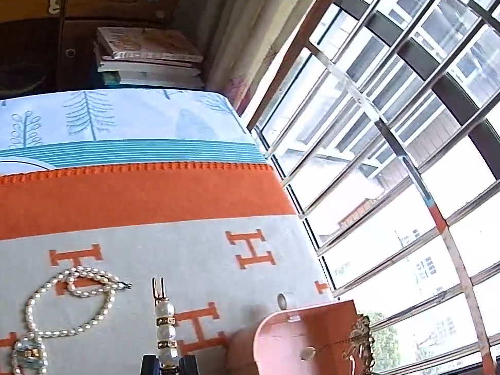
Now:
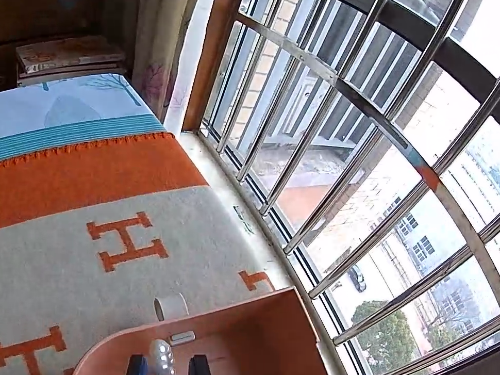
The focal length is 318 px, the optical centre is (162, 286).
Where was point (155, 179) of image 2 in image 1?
[265, 205]
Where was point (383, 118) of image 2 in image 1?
[416, 171]
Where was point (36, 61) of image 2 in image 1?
[123, 48]
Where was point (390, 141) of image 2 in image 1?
[417, 190]
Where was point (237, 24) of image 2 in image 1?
[304, 50]
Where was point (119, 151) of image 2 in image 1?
[240, 176]
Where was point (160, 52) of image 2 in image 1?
[243, 70]
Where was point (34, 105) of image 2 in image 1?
[163, 113]
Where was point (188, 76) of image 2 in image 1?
[260, 94]
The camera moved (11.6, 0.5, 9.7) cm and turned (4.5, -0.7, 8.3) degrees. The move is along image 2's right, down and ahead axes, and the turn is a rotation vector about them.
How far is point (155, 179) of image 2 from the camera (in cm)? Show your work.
Match in image 1: (265, 205)
Lens distortion: too large to triangulate
Depth ≈ 25.6 cm
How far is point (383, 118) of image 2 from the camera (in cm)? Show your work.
Match in image 1: (416, 171)
Lens distortion: too large to triangulate
Depth ≈ 35.3 cm
